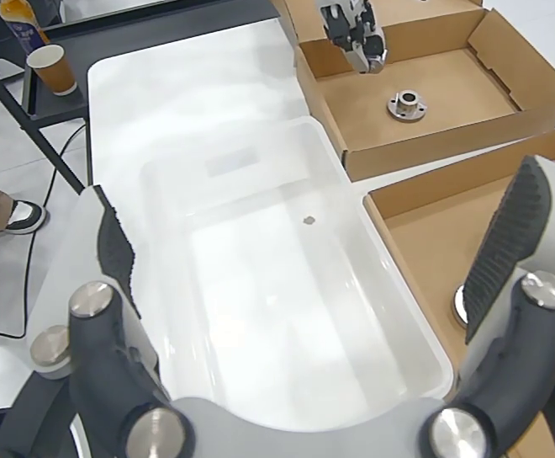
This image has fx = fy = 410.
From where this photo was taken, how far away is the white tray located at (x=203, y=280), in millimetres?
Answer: roughly 454 millimetres
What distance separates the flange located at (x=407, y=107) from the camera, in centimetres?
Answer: roughly 53 centimetres
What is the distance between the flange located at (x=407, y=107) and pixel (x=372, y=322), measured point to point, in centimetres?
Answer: roughly 28 centimetres
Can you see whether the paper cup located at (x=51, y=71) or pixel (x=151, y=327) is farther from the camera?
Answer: the paper cup located at (x=51, y=71)
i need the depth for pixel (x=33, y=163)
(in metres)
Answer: roughly 1.34 metres
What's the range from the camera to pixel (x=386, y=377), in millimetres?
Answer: roughly 400 millimetres
